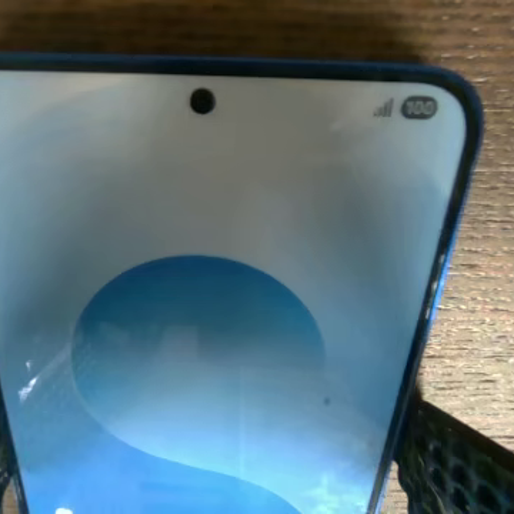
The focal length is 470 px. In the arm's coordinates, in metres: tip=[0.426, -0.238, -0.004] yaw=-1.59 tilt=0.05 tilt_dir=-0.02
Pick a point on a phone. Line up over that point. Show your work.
Phone: pixel (204, 202)
Spot straight below the gripper: (208, 421)
Gap right in the picture ≈ -0.001 m
Gap up in the picture ≈ 0.049 m
Picture right, in the arm's axes = (cos(yaw), sin(yaw)) = (cos(-1.59), sin(-1.59)) = (-0.019, -1.000)
Picture up, in the arm's axes = (-sin(yaw), cos(yaw)) = (1.000, -0.019)
Move = gap right * picture right + gap up * picture up = -0.001 * (-0.019, -1.000) + 0.049 * (1.000, -0.019) = (0.049, 0.000) m
New position = tip + move = (0.426, -0.238) + (0.049, 0.000) = (0.475, -0.238) m
Length of the move = sqrt(0.049^2 + 0.000^2) = 0.049 m
Lined up before moving (within 0.02 m)? 0.049 >= 0.02, so no
